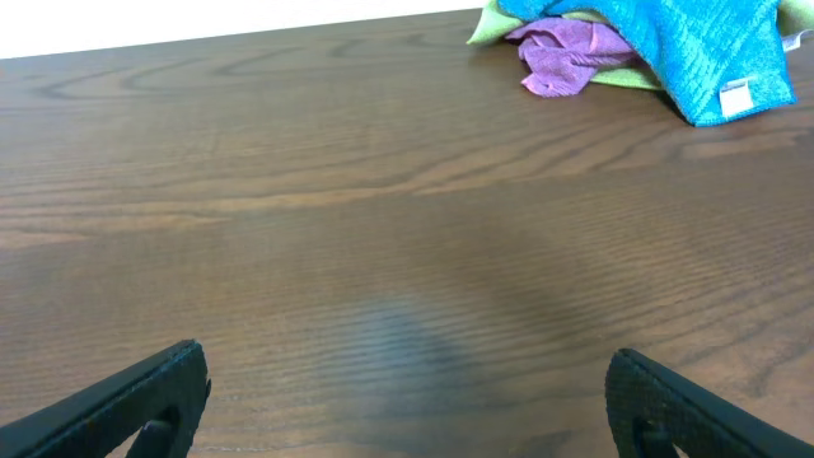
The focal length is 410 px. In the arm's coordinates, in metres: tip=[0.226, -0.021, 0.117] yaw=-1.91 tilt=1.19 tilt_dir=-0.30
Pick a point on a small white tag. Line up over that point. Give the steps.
Small white tag: at (735, 97)
Where the gripper would land: below the image
Error right in the image: about 0.274 m
Error up in the image: about 0.284 m
Image right, in the arm's axes = (cos(yaw), sin(yaw)) = (cos(-1.91), sin(-1.91)) = (-0.333, -0.943)
Image up, in the arm's axes = (-sin(yaw), cos(yaw)) = (0.943, -0.333)
Move = error right * image right + error up * image up = 0.274 * (-0.333, -0.943) + 0.284 * (0.943, -0.333) = (0.177, -0.353) m
Goal = tip + move = (0.226, -0.021) + (0.177, -0.353) = (0.403, -0.374) m
Distance to move = sqrt(0.177^2 + (-0.353)^2) = 0.395 m
Lined up to begin with (within 0.02 m)? 0.395 >= 0.02, so no
